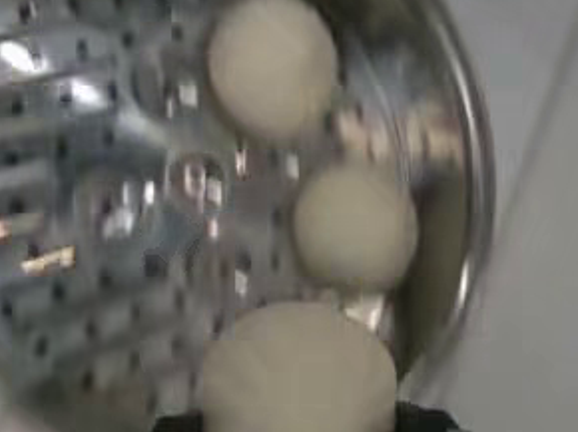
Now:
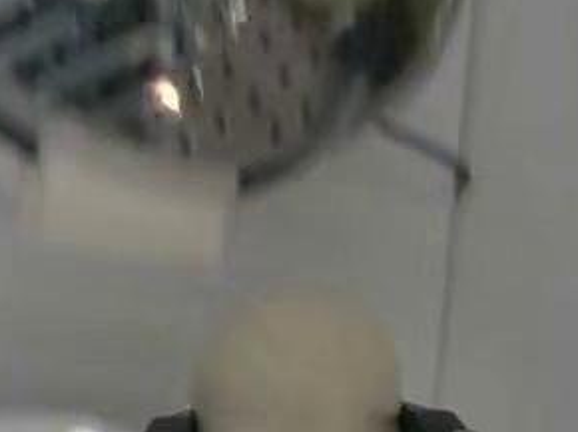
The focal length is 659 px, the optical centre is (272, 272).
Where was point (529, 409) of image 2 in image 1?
out of view
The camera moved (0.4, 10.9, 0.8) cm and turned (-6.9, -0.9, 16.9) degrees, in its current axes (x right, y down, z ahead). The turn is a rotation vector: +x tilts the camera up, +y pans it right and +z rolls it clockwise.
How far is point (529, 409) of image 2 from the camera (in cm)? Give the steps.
Same point in image 1: out of view, so can't triangulate
Depth: about 60.0 cm
